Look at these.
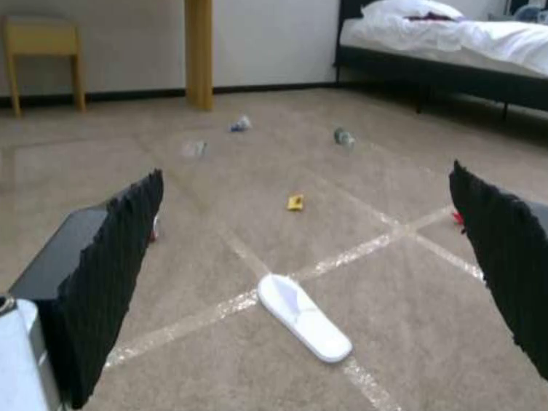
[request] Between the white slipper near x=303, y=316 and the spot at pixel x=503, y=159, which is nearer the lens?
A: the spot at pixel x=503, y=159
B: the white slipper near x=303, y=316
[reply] B
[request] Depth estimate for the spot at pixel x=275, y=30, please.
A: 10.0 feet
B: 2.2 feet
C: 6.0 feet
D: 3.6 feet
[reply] A
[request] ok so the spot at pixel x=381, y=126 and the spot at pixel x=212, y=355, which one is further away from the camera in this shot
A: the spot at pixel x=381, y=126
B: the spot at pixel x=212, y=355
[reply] A
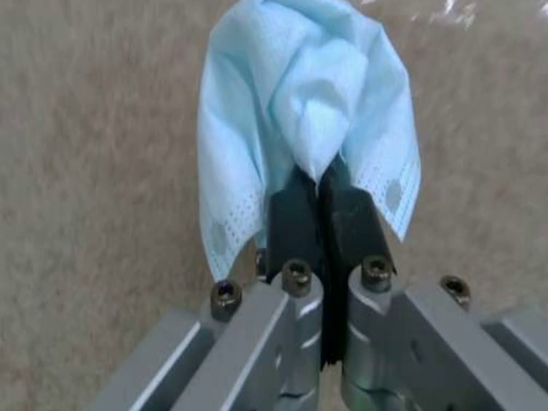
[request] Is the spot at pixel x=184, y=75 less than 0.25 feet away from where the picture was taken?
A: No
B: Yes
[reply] A
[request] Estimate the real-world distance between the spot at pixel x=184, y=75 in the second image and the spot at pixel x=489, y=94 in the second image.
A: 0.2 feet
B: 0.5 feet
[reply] B
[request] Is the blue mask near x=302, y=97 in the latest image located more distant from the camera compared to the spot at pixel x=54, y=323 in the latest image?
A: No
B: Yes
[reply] A
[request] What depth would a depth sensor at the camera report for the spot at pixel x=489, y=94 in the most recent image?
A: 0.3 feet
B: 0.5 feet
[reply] B
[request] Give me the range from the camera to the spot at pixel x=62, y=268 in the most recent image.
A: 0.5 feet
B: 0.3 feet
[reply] A
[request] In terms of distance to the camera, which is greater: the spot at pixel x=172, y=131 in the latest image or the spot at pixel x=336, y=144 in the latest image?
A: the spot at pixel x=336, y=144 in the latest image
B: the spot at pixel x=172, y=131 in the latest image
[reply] B
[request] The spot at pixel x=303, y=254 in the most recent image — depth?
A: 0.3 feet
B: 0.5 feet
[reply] A
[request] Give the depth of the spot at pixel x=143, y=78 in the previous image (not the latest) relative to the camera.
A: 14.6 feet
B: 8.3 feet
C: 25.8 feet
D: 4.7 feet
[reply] B
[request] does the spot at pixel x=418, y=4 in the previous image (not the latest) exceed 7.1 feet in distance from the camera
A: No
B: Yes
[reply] B
